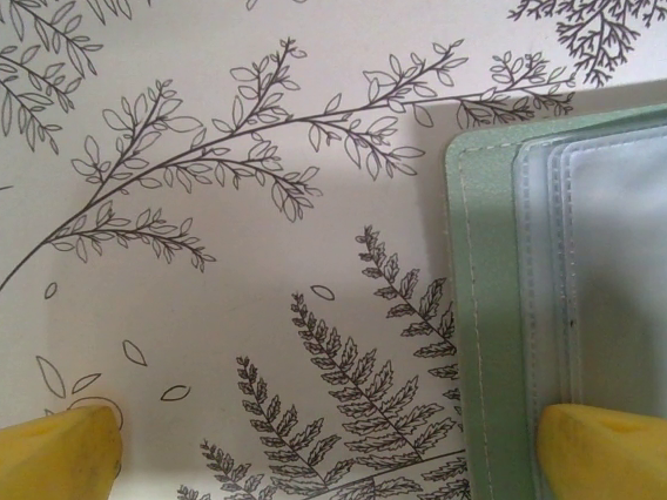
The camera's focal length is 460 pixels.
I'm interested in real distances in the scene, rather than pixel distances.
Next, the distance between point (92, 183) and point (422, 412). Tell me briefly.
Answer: They're about 3.3 in apart.
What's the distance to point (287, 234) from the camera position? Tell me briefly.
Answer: Approximately 3.7 in.
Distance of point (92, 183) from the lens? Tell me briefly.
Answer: About 3.7 in from the camera.
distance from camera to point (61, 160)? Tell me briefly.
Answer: Approximately 3.7 in.
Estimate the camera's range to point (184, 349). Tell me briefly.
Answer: That's 3.8 in.
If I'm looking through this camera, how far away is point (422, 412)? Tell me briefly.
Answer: About 3.8 in.
